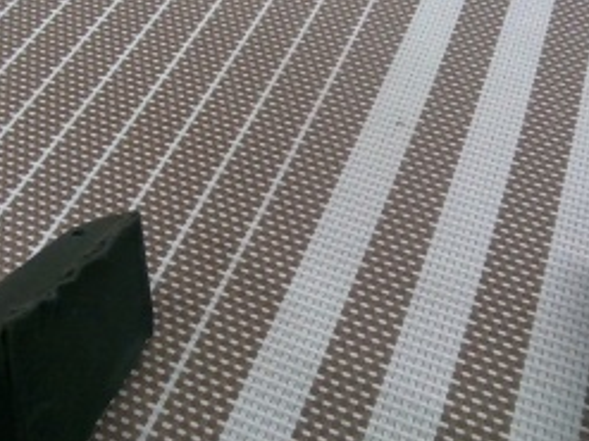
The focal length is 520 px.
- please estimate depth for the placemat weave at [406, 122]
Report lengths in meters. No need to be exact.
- I'd estimate 0.12 meters.
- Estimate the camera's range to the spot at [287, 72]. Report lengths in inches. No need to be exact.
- Somewhere near 5 inches.
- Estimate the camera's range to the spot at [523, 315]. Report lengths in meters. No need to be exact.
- The spot at [523, 315] sits about 0.09 meters away.
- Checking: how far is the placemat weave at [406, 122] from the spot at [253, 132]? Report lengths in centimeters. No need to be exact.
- Best guess: 3 centimeters.
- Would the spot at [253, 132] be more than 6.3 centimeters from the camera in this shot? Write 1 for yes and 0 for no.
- 1
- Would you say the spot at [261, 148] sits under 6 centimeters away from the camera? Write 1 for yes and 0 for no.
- 0
